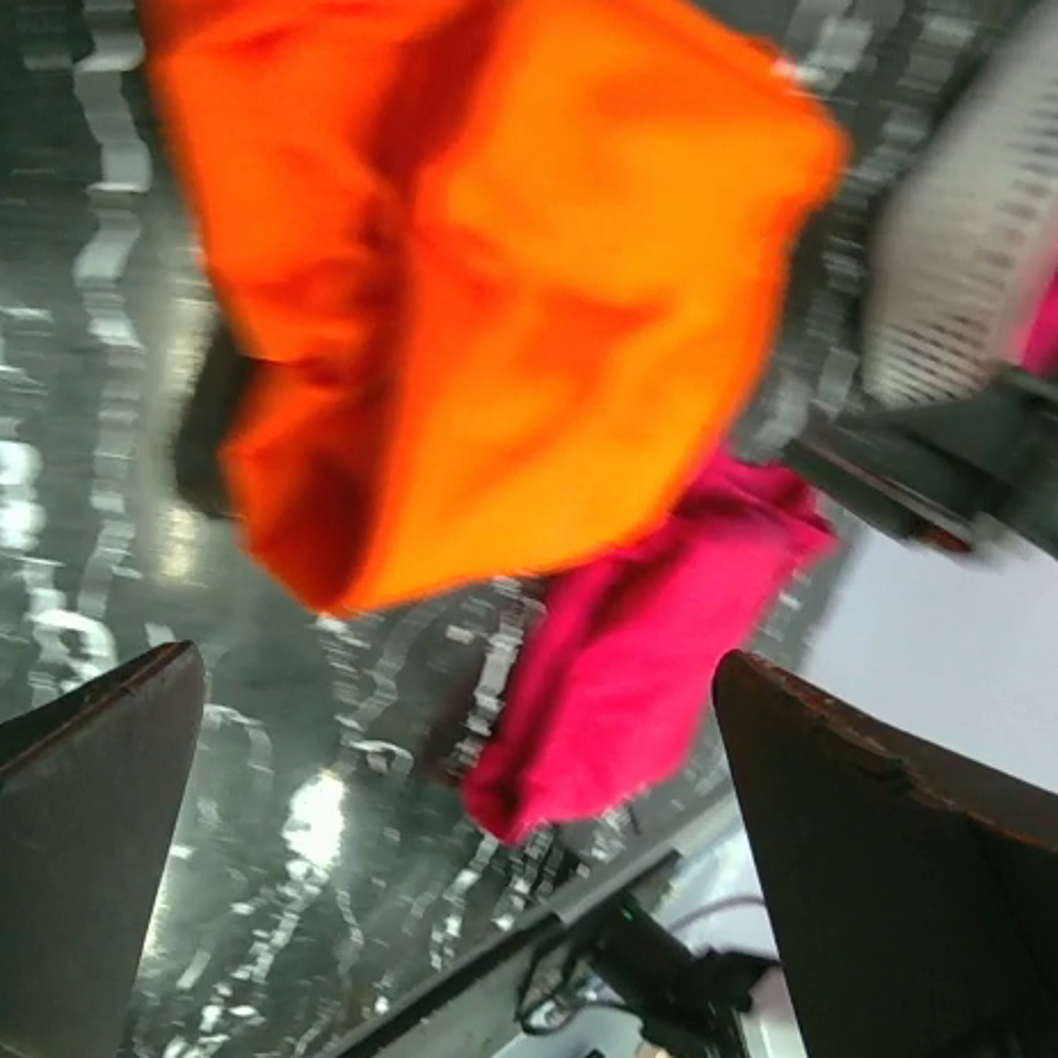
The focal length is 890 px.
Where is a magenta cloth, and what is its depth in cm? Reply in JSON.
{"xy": [629, 645], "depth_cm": 43.4}
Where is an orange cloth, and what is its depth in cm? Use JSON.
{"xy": [501, 227], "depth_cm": 23.4}
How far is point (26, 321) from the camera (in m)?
0.198
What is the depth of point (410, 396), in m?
0.229
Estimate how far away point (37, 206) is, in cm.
18.9
